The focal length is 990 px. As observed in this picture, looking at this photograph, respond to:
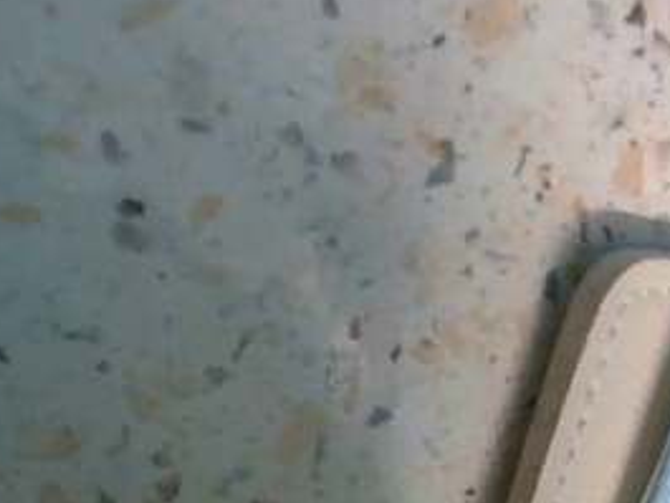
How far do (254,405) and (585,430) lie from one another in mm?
32

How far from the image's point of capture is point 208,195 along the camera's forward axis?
68mm

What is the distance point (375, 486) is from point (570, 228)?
28mm

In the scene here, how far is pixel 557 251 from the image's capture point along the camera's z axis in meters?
0.085

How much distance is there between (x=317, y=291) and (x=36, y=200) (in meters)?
0.022

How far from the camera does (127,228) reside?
0.218 feet

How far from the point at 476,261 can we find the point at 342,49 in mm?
22

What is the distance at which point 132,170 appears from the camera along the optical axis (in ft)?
0.214

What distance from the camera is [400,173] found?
0.075 m

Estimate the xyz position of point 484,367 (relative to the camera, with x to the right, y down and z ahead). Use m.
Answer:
(0.013, 0.010, 0.085)

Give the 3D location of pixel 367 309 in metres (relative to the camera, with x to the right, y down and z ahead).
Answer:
(0.003, 0.005, 0.078)

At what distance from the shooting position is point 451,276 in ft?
0.263

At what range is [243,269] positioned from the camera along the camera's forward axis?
71 millimetres

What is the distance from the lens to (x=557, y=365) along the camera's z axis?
0.087 metres

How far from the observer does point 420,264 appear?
7.8 centimetres

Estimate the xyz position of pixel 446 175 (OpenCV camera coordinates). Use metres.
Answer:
(0.009, -0.006, 0.077)

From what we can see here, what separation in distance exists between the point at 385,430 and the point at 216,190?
27 millimetres
